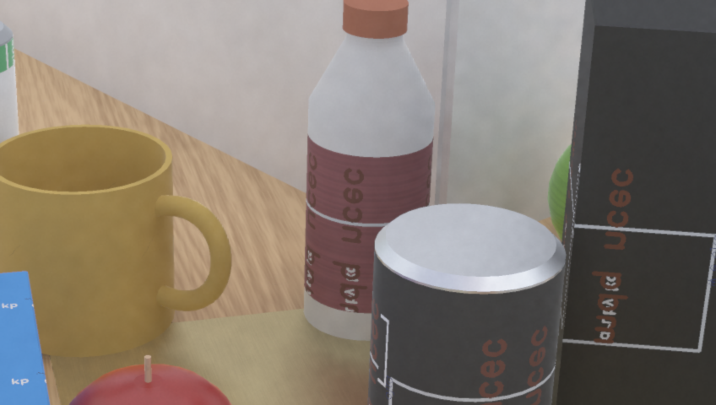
How far back from the lens is the spot at pixel (692, 170) in mm?

Around 597 millimeters.

How far is the mug at pixel (100, 236) from me, looking through this camera in mm?

Around 691 millimeters.

So how far away from us is the spot at pixel (93, 65) in this picture in mm?

Around 1051 millimeters.

Where along the depth axis is the bottle at pixel (362, 162), counting from the camera in mm?

Around 700 millimeters.

Which is nearer in depth, the spot at pixel (597, 225) or the spot at pixel (111, 82)?

The spot at pixel (597, 225).

What is the depth value of the spot at pixel (73, 312) in mm?

Around 704 millimeters.

camera to the spot at pixel (92, 211) longer than camera to the spot at pixel (247, 206)?

Nope.

Quick check: how far is the mug at pixel (100, 236) from the bottle at pixel (362, 162) in mm?

Around 124 millimeters.

